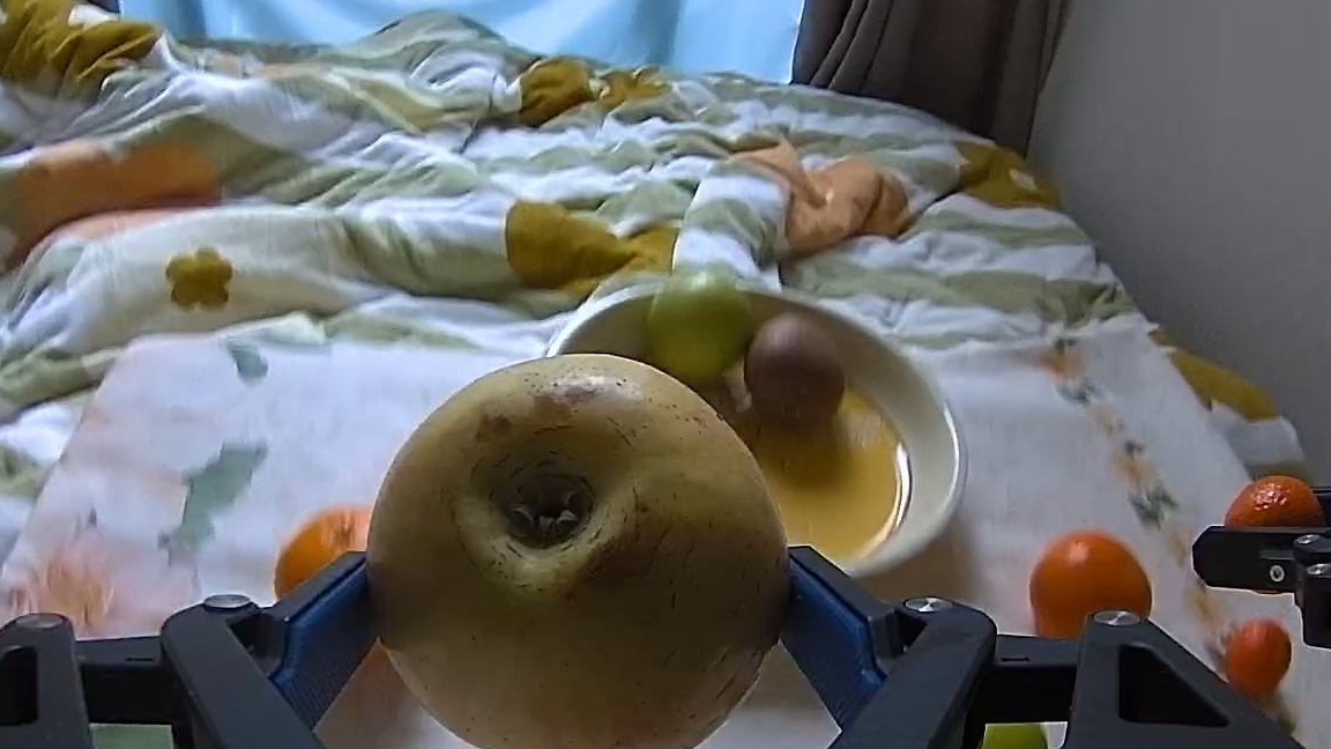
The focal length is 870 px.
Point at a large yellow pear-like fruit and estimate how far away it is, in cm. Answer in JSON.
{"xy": [574, 565], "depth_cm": 11.1}
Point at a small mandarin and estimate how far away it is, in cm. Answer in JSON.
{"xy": [1256, 655], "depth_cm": 28.8}
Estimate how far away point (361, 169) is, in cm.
92.9
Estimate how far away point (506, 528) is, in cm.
11.8
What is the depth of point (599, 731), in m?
0.113
